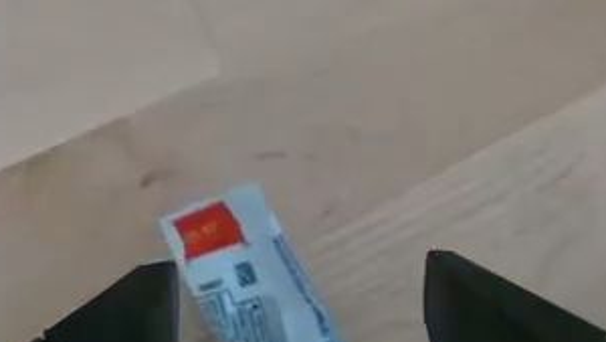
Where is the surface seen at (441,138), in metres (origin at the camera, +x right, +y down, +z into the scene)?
(0.037, -0.009, 0.182)

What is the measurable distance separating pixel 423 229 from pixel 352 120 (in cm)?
3.4

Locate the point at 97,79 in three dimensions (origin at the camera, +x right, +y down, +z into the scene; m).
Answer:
(-0.050, -0.022, 0.155)

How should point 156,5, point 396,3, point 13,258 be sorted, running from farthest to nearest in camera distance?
point 396,3
point 156,5
point 13,258

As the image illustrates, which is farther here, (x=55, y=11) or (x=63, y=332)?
(x=55, y=11)

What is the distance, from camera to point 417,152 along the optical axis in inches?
7.06

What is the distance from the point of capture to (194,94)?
16.2 cm

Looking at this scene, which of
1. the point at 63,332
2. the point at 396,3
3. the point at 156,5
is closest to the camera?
the point at 63,332

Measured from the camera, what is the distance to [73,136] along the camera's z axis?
15.1 centimetres

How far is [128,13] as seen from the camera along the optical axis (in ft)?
0.527

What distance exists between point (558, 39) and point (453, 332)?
13.2cm

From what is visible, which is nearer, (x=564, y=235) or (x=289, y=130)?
(x=289, y=130)

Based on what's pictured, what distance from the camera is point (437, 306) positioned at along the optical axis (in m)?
0.103

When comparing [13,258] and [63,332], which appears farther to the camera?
[13,258]

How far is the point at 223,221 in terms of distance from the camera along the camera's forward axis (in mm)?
144

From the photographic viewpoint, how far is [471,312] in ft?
0.299

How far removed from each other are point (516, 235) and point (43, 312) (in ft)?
0.407

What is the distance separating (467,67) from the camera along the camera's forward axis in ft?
0.620

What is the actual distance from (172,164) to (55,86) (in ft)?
0.111

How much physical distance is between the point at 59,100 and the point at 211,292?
0.058 metres

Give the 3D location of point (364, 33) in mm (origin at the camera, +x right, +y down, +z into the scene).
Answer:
(16, -38, 181)

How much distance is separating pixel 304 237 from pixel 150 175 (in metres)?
0.041

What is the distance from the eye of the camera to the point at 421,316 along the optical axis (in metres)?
0.172
